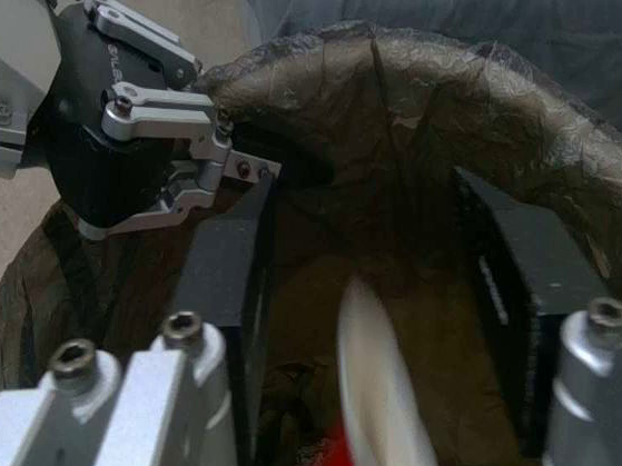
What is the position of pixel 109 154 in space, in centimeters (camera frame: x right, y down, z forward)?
(-8.6, -2.5, 23.4)

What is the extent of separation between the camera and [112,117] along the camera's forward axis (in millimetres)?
228

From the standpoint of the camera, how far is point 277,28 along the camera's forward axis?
673 mm

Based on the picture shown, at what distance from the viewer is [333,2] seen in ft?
2.204

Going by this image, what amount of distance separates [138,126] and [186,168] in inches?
1.32

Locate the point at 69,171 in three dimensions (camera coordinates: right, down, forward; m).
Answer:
(-0.106, -0.020, 0.241)

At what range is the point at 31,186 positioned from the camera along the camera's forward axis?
0.830m

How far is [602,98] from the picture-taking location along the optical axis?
87.4cm

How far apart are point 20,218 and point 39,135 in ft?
2.036

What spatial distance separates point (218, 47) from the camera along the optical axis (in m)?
1.161

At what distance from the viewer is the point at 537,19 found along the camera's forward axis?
76.4cm

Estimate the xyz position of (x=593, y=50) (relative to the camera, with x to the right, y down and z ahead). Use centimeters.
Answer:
(43.9, -21.3, 82.2)

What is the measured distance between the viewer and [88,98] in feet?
0.779

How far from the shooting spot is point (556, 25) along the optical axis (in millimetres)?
776
